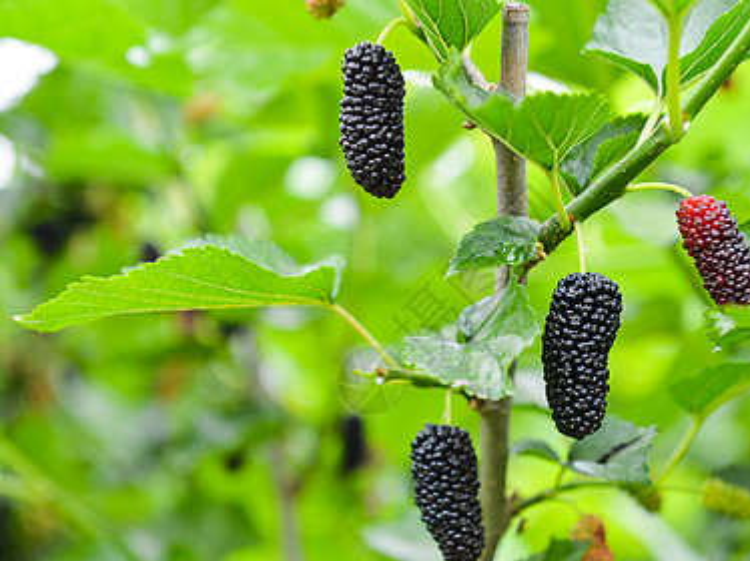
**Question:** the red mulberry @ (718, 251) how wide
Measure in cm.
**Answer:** ~1.0 cm

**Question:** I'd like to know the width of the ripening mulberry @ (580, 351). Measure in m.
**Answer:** ~0.012 m

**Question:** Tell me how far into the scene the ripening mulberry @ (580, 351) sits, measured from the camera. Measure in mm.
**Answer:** ~250 mm

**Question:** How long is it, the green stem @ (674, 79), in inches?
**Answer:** ~0.9 in

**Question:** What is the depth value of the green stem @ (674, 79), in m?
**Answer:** ~0.244 m

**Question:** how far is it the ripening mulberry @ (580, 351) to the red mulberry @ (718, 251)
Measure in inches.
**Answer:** ~1.2 in

